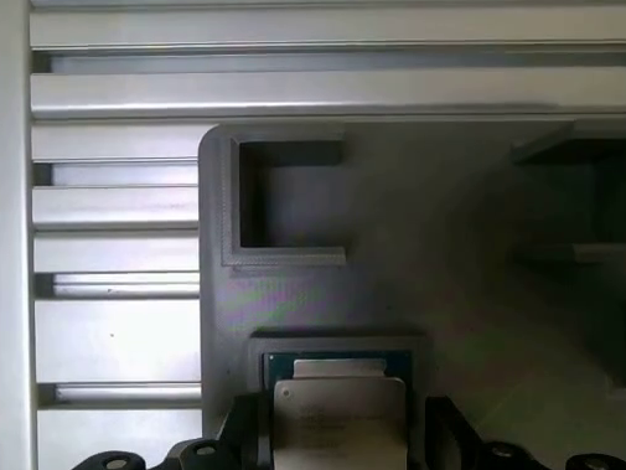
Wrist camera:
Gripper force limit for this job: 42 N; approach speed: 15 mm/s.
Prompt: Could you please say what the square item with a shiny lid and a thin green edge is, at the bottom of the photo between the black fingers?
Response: A computer processor (CPU)

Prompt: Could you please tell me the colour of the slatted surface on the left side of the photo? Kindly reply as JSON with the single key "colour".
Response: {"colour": "silver"}

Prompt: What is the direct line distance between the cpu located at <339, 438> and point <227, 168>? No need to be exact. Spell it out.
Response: nine centimetres

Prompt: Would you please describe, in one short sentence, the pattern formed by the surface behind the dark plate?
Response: It has a pattern of parallel horizontal bars with grooves between them.

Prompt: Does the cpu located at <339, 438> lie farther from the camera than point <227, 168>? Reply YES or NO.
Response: YES

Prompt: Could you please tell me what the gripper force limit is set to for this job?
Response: 42 N

